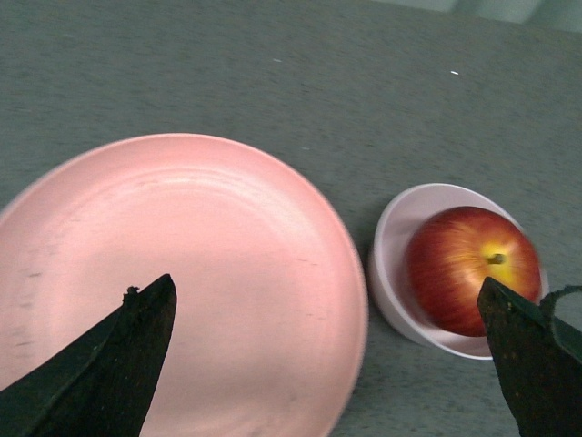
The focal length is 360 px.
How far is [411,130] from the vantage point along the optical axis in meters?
0.352

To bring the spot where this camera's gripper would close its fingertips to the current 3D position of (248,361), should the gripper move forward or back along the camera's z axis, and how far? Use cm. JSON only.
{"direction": "forward", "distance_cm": 11.9}

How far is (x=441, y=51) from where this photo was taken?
0.424m

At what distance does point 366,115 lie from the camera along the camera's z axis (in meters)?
0.350

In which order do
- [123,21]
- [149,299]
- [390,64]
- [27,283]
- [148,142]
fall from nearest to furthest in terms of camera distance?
[149,299]
[27,283]
[148,142]
[123,21]
[390,64]

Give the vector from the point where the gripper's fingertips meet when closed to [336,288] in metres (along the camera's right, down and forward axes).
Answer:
(0.020, 0.024, 0.138)

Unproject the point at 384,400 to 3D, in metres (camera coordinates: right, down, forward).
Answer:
(0.061, 0.114, 0.234)

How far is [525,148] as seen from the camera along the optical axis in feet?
1.225

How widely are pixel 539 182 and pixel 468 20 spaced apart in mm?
253

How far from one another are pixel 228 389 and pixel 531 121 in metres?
0.411

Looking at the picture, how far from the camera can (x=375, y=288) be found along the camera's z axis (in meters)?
0.243

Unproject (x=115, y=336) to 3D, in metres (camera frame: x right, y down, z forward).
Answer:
(-0.036, 0.023, 0.074)

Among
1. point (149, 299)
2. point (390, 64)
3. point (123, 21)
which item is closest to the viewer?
point (149, 299)

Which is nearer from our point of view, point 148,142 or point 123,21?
point 148,142

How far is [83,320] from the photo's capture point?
0.700 feet

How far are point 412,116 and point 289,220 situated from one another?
0.190 metres

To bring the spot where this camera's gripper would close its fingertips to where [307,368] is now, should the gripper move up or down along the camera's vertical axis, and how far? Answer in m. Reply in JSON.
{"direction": "down", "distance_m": 0.069}

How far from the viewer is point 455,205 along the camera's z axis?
27.4cm

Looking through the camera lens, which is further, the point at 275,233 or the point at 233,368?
the point at 275,233

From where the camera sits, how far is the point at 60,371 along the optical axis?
0.213 feet

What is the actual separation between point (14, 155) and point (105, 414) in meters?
0.268

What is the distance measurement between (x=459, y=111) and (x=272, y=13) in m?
0.229

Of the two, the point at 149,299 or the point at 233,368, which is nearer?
the point at 149,299

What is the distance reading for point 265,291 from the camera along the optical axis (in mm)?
240

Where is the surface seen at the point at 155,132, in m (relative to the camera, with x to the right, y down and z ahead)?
(-0.109, -0.074, 0.293)

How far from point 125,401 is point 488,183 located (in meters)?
0.354

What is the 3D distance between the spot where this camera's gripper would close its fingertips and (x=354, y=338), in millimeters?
133
